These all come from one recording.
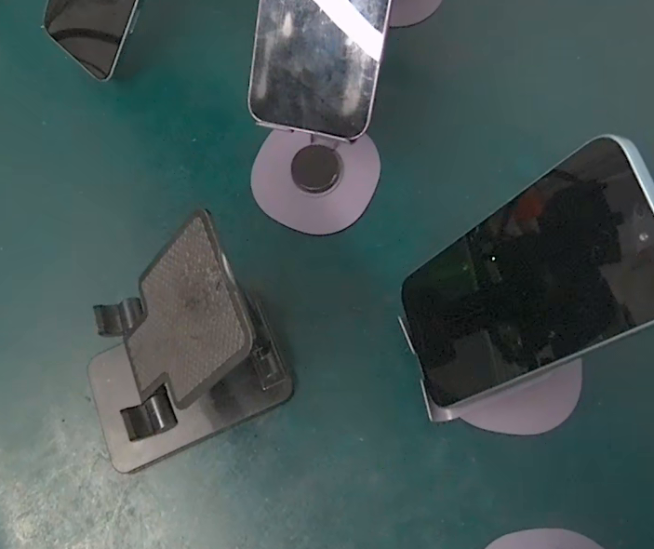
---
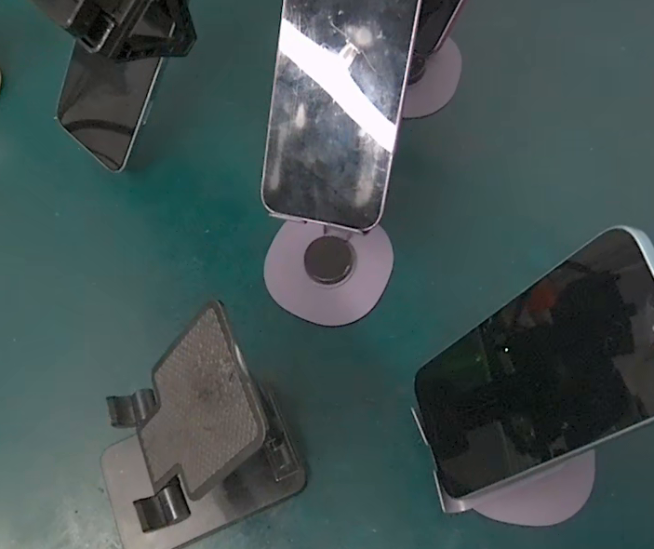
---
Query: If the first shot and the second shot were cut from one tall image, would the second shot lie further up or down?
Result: up
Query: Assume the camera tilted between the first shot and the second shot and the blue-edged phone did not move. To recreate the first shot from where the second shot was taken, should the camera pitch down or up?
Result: down
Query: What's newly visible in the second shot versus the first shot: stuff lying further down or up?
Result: up
